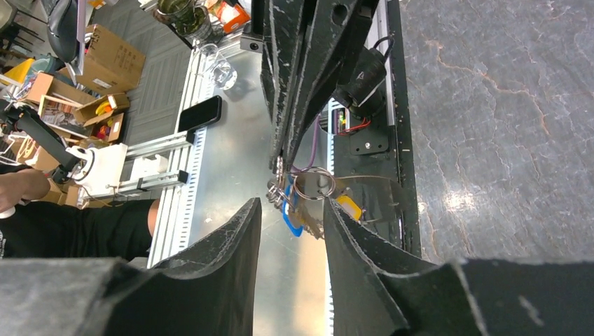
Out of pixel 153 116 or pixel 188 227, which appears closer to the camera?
pixel 188 227

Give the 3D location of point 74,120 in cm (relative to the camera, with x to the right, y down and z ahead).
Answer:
(-192.1, -42.2, 259.7)

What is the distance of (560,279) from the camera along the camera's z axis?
3.2 centimetres

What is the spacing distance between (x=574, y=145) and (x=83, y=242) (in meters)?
1.190

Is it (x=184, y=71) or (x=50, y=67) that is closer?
(x=184, y=71)

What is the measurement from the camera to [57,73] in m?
2.641

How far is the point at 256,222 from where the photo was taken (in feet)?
0.404

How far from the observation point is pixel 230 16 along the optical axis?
0.836 meters

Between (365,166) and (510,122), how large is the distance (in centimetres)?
22.7

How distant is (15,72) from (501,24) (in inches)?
168.68

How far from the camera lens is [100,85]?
2.602 meters

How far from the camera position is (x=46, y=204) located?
3.115ft

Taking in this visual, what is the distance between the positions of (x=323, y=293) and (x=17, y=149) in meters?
3.288

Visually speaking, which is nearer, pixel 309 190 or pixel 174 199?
pixel 309 190

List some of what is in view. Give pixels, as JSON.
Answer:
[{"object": "yellow tag", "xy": [347, 207]}, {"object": "small ring", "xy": [312, 186]}]

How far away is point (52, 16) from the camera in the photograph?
45.3 cm

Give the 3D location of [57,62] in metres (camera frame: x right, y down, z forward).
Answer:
(-2.178, -0.971, 2.735)

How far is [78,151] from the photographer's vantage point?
810 millimetres
